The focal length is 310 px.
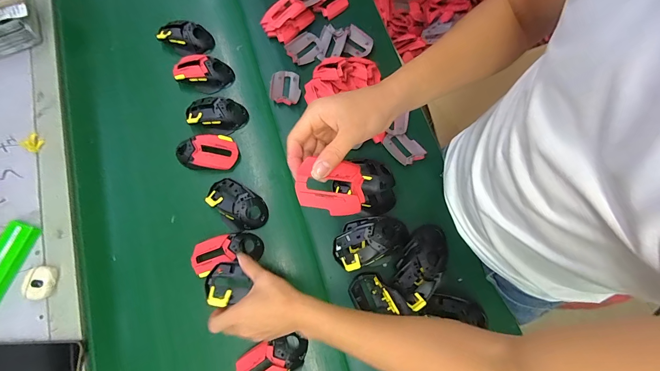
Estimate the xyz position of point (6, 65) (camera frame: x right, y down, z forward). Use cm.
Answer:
(-67.3, -25.0, 64.5)

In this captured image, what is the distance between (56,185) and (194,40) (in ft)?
1.252

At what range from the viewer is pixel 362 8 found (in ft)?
2.332

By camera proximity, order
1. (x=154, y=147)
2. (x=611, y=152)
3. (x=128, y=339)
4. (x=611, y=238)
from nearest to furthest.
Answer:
(x=611, y=152)
(x=611, y=238)
(x=128, y=339)
(x=154, y=147)

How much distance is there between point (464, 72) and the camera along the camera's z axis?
0.365 m

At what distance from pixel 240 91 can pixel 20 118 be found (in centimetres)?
46.6

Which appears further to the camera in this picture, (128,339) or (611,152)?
(128,339)

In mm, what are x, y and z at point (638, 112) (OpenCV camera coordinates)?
(192, -45, 193)

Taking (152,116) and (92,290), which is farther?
(152,116)

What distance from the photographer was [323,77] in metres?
0.619

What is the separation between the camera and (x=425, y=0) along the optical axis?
88.3 cm

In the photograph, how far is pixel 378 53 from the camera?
0.666m

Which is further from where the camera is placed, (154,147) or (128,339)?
(154,147)

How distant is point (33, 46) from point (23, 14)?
7.1cm

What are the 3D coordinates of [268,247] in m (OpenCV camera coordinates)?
(-0.111, 0.111, 0.557)

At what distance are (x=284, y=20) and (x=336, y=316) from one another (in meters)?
0.584

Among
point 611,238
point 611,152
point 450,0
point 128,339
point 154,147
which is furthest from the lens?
point 450,0

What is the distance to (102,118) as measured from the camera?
63.8 centimetres

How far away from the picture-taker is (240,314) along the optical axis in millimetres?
394

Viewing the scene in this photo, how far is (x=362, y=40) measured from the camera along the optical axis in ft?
2.183

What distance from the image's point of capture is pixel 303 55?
0.656 metres

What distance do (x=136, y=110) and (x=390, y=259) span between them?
1.961ft

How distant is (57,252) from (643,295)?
2.598 ft
